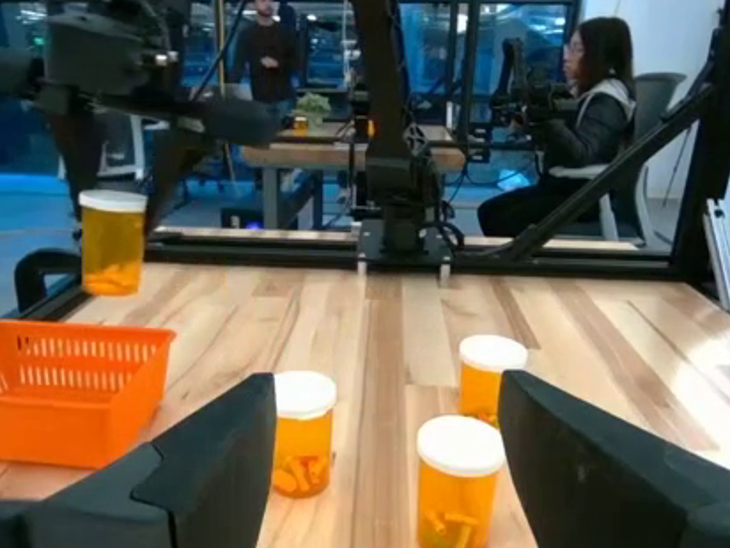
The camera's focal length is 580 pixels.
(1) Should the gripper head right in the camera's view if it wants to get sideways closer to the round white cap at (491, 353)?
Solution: yes
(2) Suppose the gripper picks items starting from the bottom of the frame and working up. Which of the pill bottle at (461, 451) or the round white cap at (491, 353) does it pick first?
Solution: the pill bottle
